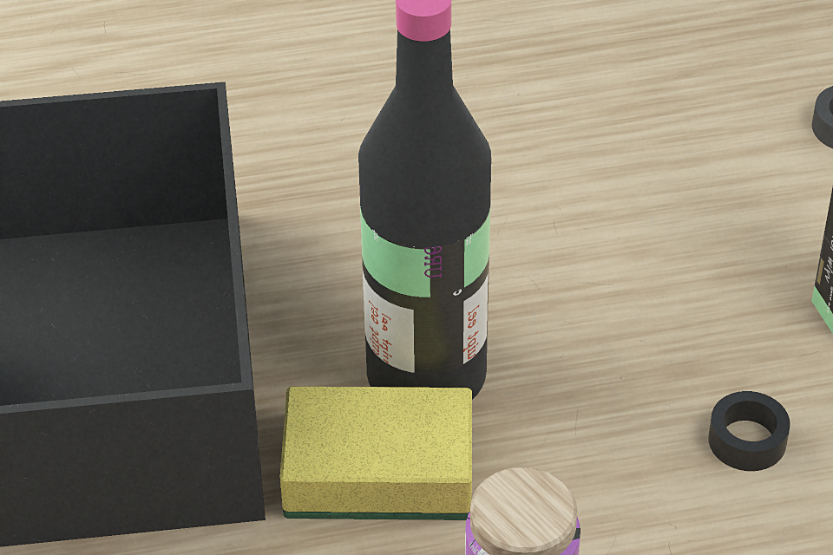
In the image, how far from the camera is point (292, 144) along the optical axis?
4.935ft

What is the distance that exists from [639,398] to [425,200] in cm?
23.0

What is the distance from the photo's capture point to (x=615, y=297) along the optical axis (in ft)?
4.595

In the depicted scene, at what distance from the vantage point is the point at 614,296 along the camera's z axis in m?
1.401

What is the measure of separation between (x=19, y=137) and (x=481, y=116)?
335 mm

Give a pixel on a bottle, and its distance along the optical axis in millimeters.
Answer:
(425, 218), 1207 millimeters

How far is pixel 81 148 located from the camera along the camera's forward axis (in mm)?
1388

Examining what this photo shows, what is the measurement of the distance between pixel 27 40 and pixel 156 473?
18.64 inches

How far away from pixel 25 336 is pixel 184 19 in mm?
329

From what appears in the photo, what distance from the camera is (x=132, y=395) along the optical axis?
3.902ft

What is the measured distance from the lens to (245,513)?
127.2 cm

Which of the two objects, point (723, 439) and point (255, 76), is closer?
point (723, 439)

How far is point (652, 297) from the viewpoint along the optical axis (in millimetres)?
1400

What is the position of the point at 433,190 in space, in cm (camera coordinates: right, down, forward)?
(0.9, -4.9, 119.5)

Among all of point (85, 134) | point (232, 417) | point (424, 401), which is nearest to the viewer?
point (232, 417)

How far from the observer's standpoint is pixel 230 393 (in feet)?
3.909

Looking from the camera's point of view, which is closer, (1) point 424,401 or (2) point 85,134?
(1) point 424,401

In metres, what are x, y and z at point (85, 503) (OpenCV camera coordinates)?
(-0.192, 0.131, 1.247)
